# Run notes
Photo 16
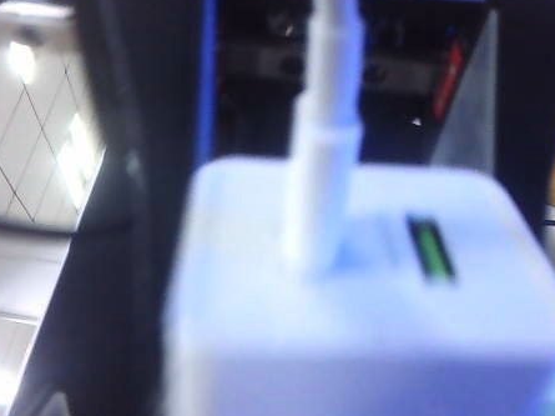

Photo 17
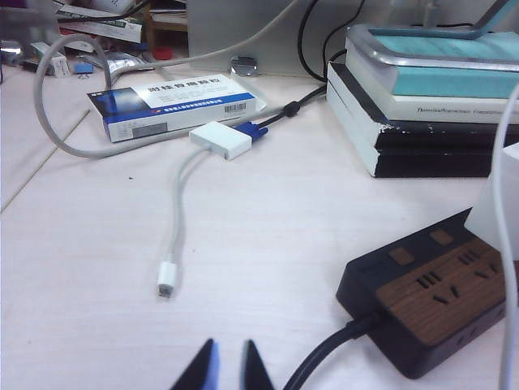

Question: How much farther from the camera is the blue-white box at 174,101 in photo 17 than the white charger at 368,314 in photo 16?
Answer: 39.0cm.

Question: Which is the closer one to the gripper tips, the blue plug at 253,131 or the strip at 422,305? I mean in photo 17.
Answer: The strip.

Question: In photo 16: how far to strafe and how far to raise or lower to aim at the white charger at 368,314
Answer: 1.5cm right and 3.3cm up.

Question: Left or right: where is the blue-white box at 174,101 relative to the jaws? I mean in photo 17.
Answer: Left.

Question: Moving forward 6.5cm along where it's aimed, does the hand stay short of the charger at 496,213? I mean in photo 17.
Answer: Yes.

